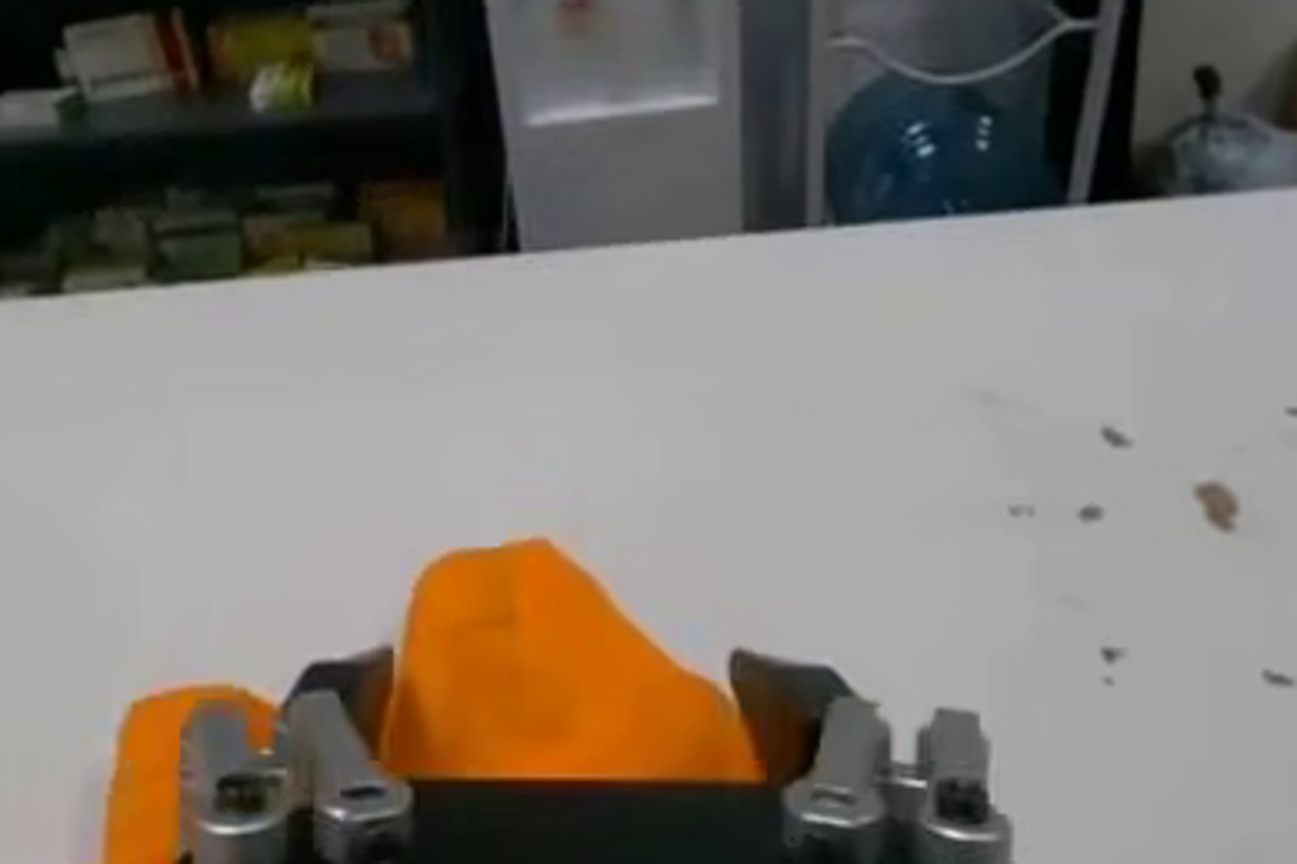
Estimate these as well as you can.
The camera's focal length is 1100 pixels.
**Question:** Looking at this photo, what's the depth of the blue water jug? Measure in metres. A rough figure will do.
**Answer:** 1.45 m.

